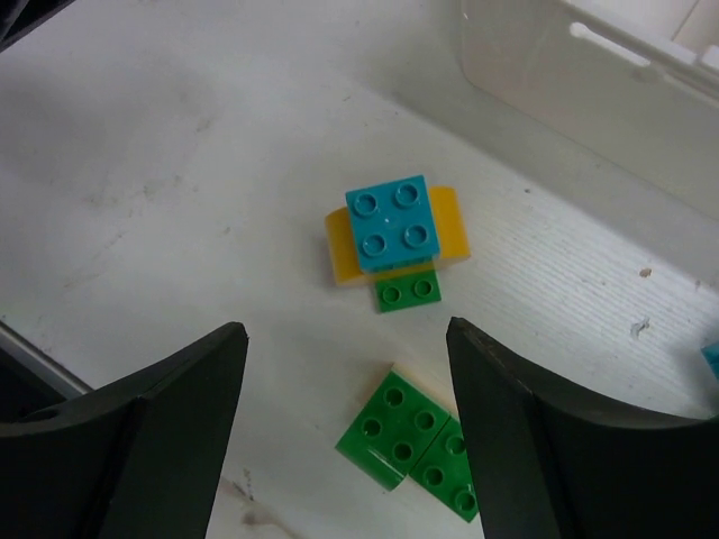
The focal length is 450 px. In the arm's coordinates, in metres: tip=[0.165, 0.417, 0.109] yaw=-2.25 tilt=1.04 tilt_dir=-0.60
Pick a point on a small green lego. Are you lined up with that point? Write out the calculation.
Small green lego: pixel (440, 471)
Spot straight below the gripper: (372, 336)
Offset right in the picture ≈ 0.032 m
Offset up in the picture ≈ -0.057 m
Picture right, in the arm's axes = (cos(yaw), sin(yaw)) = (cos(-2.25), sin(-2.25)) = (-0.628, -0.778)
Picture up, in the arm's axes = (-sin(yaw), cos(yaw)) = (0.778, -0.628)
Move = offset right × picture right + offset up × picture up = 0.032 × (-0.628, -0.778) + (-0.057) × (0.778, -0.628) = (-0.064, 0.011) m
Target = tip + move = (0.165, 0.417) + (-0.064, 0.011) = (0.101, 0.428) m
Length of the move = √((-0.064)² + 0.011²) = 0.065 m
Lined up (within 0.02 m)? 0.065 ≥ 0.02, so no
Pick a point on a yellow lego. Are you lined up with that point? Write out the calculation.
Yellow lego: pixel (443, 197)
Spot straight below the gripper: (372, 336)
Offset right in the picture ≈ 0.036 m
Offset up in the picture ≈ 0.059 m
Picture right, in the arm's axes = (cos(yaw), sin(yaw)) = (cos(-2.25), sin(-2.25)) = (-0.628, -0.778)
Picture up, in the arm's axes = (-sin(yaw), cos(yaw)) = (0.778, -0.628)
Move = offset right × picture right + offset up × picture up = 0.036 × (-0.628, -0.778) + 0.059 × (0.778, -0.628) = (0.023, -0.065) m
Target = tip + move = (0.165, 0.417) + (0.023, -0.065) = (0.188, 0.352) m
Length of the move = √(0.023² + (-0.065)²) = 0.069 m
Lined up (within 0.02 m)? 0.069 ≥ 0.02, so no
